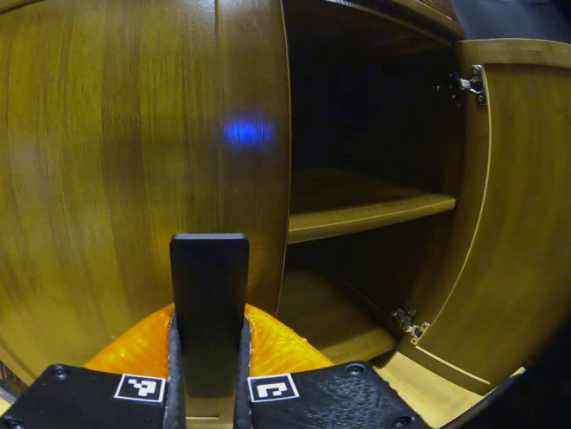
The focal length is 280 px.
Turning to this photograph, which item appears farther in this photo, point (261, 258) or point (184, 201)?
point (261, 258)

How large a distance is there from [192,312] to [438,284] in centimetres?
33.2

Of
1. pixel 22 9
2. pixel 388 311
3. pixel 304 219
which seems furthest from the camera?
pixel 388 311

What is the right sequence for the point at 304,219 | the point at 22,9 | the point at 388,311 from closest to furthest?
1. the point at 22,9
2. the point at 304,219
3. the point at 388,311

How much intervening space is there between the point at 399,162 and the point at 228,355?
0.344 metres

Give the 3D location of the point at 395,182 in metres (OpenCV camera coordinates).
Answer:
(0.152, -0.045, 0.356)

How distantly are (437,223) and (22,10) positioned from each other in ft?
1.462

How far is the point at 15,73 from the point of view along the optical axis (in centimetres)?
6.7

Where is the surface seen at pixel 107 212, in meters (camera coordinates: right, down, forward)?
(-0.085, 0.001, 0.114)

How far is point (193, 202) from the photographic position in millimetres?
128

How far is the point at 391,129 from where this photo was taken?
0.362 meters

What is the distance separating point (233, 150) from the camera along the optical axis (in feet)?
0.410

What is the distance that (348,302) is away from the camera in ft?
1.657

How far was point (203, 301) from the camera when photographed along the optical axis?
0.112 meters

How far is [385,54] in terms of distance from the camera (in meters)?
0.299

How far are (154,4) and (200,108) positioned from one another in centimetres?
6.7

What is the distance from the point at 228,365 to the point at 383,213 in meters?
0.175

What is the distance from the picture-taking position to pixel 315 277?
23.38 inches

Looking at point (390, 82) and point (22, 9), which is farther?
point (390, 82)

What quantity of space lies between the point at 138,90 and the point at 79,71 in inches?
1.30

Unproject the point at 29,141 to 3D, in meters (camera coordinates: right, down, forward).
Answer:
(-0.122, -0.038, 0.086)

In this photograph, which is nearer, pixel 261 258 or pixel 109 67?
pixel 109 67

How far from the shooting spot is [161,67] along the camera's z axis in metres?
0.099
